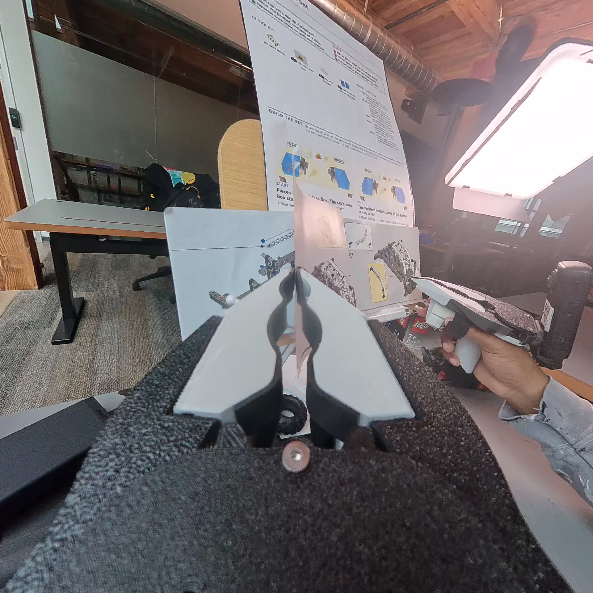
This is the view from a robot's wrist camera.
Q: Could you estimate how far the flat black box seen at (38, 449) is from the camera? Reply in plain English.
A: The flat black box seen at (38, 449) appears at a camera distance of 0.24 metres.
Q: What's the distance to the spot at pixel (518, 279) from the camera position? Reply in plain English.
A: The distance between the lens and the spot at pixel (518, 279) is 3.37 metres.
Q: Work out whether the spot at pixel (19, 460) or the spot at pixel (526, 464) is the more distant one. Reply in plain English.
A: Comparing the spot at pixel (526, 464) and the spot at pixel (19, 460), the more distant object is the spot at pixel (526, 464).
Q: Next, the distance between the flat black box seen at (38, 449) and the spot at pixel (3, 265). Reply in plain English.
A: The straight-line distance between the flat black box seen at (38, 449) and the spot at pixel (3, 265) is 2.22 metres.
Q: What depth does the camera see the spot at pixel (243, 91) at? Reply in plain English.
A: The estimated depth of the spot at pixel (243, 91) from the camera is 3.20 metres.
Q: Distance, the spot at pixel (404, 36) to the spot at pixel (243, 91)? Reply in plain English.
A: The actual distance between the spot at pixel (404, 36) and the spot at pixel (243, 91) is close to 2.42 metres.
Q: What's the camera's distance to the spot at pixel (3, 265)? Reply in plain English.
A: The spot at pixel (3, 265) is at a depth of 1.65 metres.
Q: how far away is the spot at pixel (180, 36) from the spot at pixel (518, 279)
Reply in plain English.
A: The real-world distance between the spot at pixel (518, 279) and the spot at pixel (180, 36) is approximately 5.02 metres.
